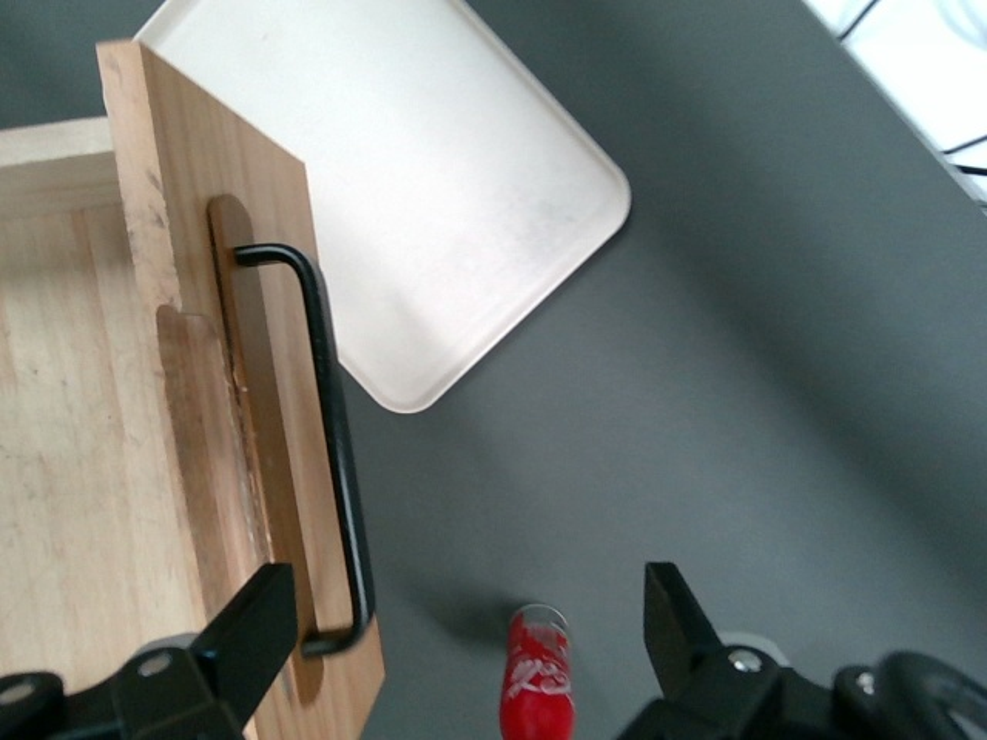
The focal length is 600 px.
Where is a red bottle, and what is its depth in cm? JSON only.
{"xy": [535, 694], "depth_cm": 40.1}
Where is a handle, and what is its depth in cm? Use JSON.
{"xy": [324, 643], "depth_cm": 23.4}
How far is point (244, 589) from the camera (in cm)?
12.7
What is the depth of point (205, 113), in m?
0.211
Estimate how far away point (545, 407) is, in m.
0.499
